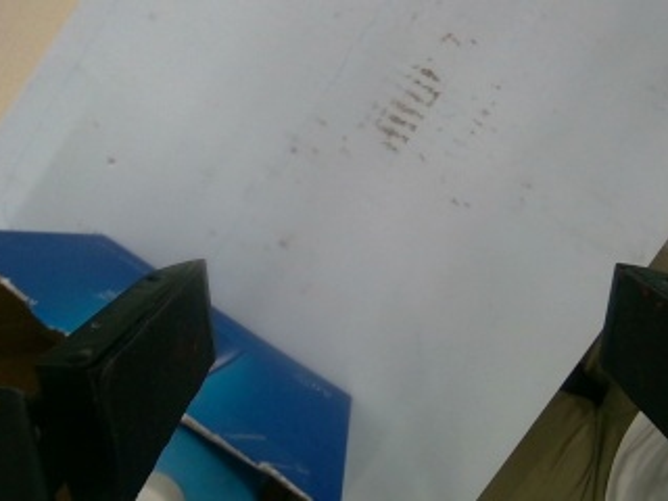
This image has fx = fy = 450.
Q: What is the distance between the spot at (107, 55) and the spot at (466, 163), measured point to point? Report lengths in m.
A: 0.307 m
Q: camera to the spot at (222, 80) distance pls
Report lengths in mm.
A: 374 mm
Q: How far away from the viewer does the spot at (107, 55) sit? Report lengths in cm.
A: 38.0 cm
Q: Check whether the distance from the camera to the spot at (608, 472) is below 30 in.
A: yep
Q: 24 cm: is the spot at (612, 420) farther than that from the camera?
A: yep
